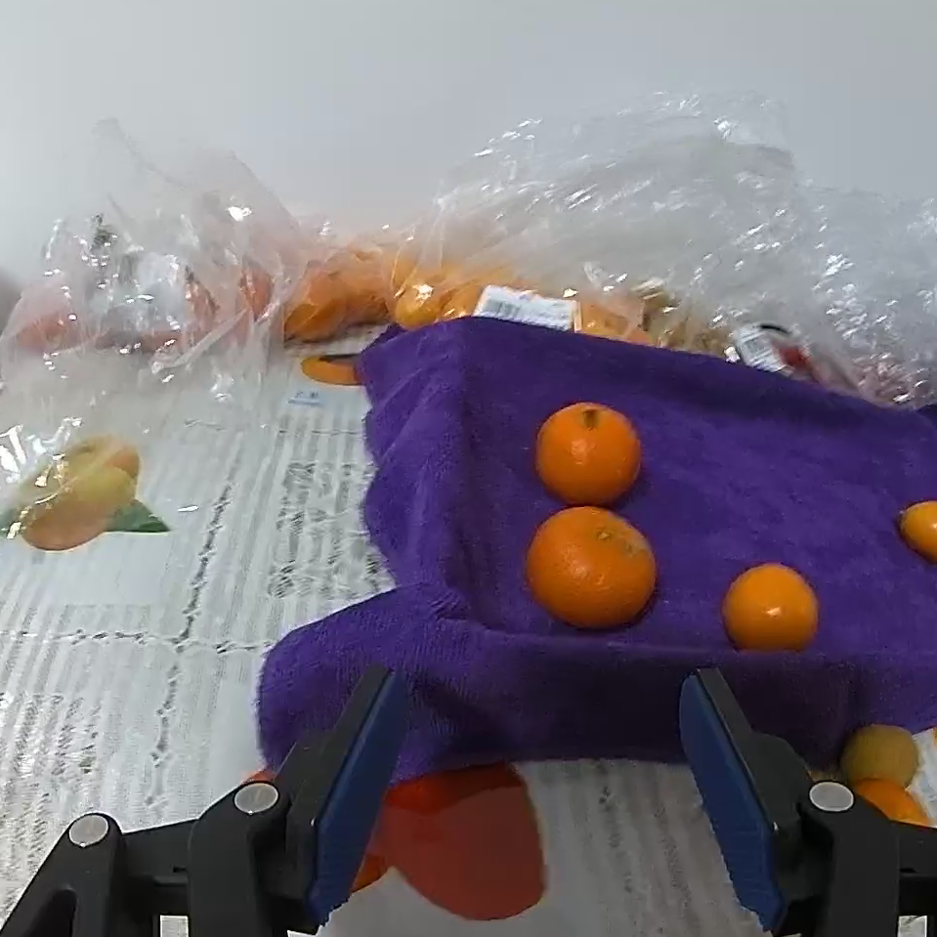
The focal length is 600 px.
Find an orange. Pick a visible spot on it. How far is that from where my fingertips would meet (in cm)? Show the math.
Where the fingertips would meet: at (543, 680), depth ≈ 13.1 cm
Orange: at (588, 565), depth ≈ 17.8 cm
Ahead = object depth - fingertip depth = 17.8 - 13.1 = 4.7 cm
Right of the fingertips ≈ 1.3 cm
Down from the fingertips ≈ -2.3 cm
Straight-line distance = √(ahead² + right² + down²) = √(4.7² + 1.3² + (-2.3)²) = 5.4 cm
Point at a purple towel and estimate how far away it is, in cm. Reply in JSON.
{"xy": [761, 468], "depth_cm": 30.4}
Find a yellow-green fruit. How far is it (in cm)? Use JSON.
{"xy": [881, 750], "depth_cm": 15.6}
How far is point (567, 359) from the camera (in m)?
0.30
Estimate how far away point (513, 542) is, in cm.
21.6
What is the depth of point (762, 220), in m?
0.38
